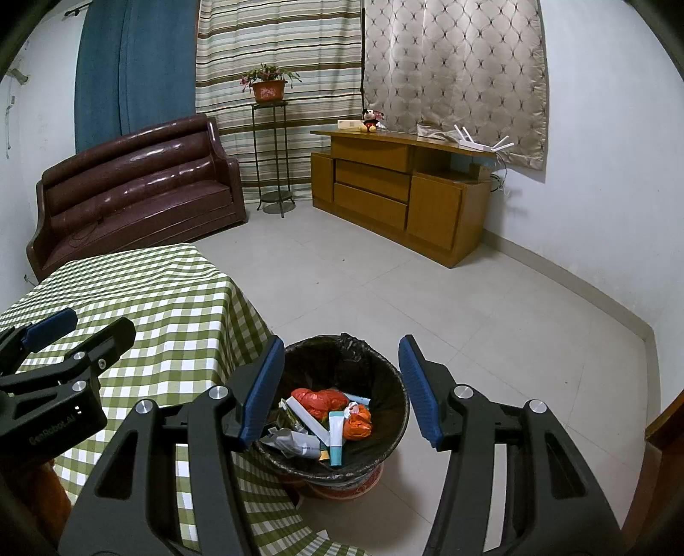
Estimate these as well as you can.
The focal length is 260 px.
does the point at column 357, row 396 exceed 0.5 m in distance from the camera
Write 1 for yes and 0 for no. 0
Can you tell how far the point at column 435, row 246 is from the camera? 1.46 m
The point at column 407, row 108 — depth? 1.71 m
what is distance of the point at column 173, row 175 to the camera 1.77 m
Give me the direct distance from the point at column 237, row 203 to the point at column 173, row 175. 0.68 m
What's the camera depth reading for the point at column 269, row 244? 1.71 m
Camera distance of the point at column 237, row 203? 1.89 m
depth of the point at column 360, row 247 1.65 m
